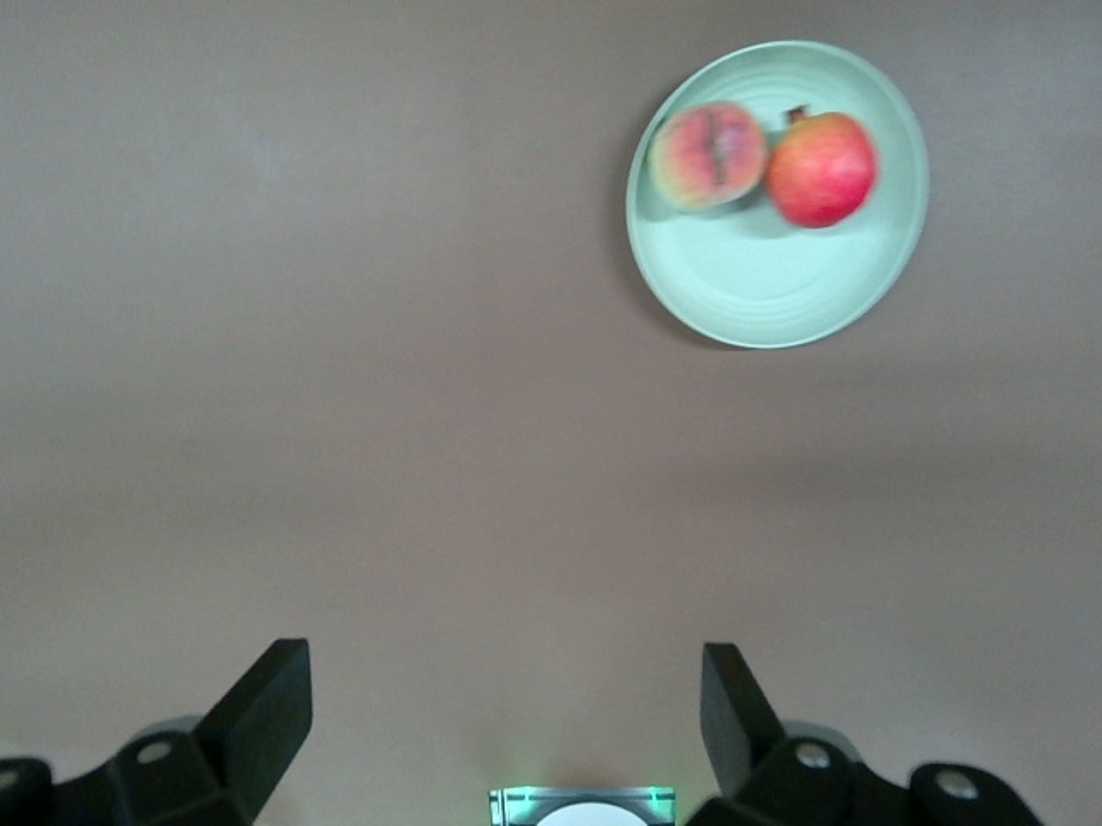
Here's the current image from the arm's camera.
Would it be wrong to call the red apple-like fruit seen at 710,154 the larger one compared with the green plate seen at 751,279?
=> yes
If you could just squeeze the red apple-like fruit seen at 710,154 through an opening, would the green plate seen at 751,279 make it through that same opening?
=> no
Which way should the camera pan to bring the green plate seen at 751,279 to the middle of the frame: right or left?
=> right
